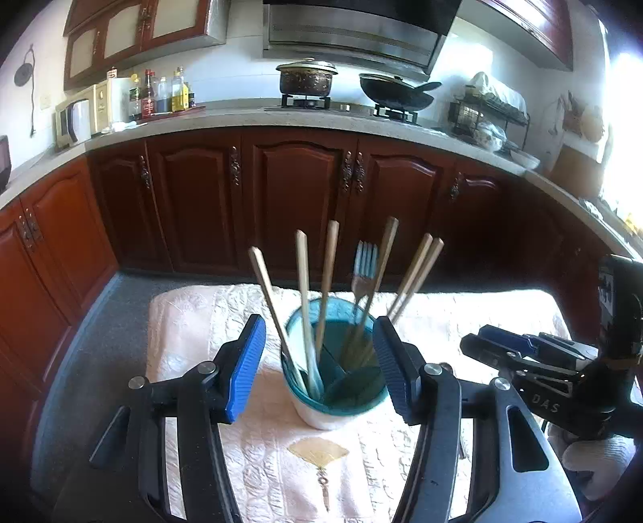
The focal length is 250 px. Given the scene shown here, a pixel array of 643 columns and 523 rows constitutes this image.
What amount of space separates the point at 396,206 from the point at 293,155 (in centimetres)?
43.4

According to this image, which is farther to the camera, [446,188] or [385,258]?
[446,188]

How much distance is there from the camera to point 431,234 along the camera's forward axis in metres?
0.988

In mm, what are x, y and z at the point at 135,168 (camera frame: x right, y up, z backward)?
(-745, 386, -751)

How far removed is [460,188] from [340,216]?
51.3 cm

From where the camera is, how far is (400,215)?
0.934m

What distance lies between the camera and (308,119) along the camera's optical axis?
0.699m

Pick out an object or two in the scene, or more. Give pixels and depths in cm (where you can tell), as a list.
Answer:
- pot (308,79): 75.2 cm
- wok (396,95): 78.5 cm
- metal fork (364,270): 25.7 cm
- teal utensil cup (336,406)
- white quilted cloth (193,322): 32.8 cm

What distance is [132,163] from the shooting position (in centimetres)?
73.5

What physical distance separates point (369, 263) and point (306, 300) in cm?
8.5

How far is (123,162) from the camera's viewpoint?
2.374 feet

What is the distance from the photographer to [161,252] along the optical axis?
1013 millimetres

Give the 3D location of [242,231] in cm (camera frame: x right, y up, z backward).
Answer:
(-30.5, 13.0, -96.8)

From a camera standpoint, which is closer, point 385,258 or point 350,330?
point 385,258

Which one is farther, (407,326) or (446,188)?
(446,188)

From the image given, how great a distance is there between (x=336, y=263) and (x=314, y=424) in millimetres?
857

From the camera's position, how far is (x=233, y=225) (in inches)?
37.40

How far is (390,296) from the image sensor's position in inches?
15.61
